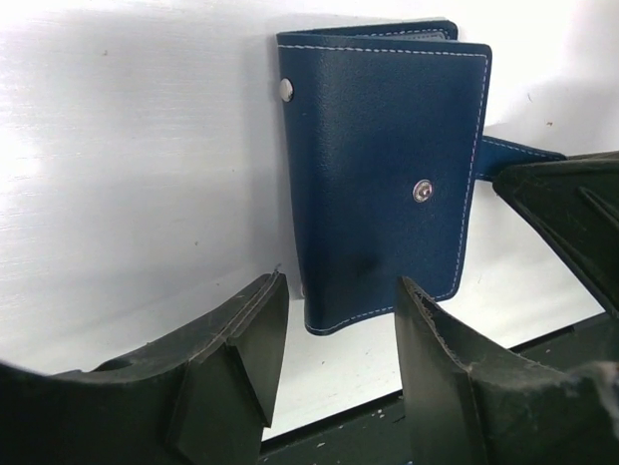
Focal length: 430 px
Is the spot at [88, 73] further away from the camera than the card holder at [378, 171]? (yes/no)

no

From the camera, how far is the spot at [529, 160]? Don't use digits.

seven inches

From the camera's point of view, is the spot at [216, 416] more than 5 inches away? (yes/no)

no

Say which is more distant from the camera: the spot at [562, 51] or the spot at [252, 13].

the spot at [562, 51]

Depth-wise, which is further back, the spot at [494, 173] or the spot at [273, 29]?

the spot at [494, 173]

